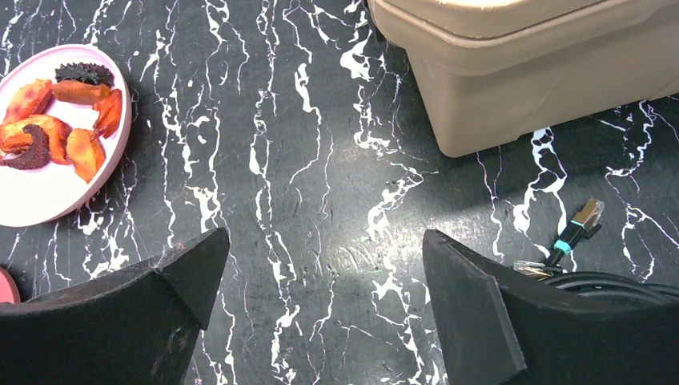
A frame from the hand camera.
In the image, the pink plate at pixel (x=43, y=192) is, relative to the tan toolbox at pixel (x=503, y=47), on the left.
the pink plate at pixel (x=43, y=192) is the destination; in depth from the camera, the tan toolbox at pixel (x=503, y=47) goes farther
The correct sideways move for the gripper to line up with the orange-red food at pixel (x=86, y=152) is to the left.
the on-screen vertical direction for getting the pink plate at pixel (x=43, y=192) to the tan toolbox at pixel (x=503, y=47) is up
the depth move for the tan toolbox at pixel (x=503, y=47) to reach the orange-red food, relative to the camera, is farther
